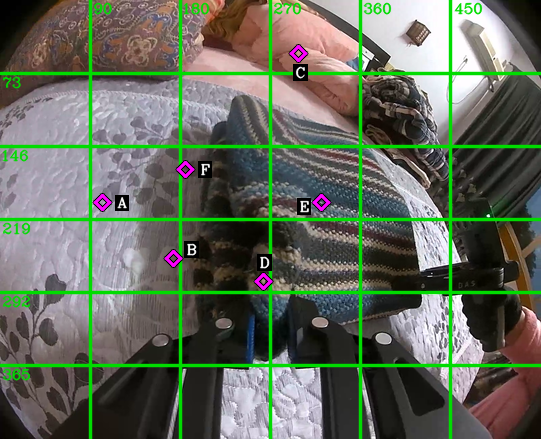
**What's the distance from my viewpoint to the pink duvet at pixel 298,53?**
23.1 inches or so.

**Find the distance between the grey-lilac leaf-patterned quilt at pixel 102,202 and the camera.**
The camera is 5.7 inches from the grey-lilac leaf-patterned quilt at pixel 102,202.

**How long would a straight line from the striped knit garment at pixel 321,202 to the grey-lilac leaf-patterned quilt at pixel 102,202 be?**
It comes to 7.8 inches.

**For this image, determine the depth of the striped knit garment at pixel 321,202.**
The depth is 6.5 inches.

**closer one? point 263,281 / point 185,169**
Point 263,281, I think.

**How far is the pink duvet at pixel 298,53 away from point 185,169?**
Estimated: 29.7 inches.

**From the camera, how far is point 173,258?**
I'd say 6.1 inches.

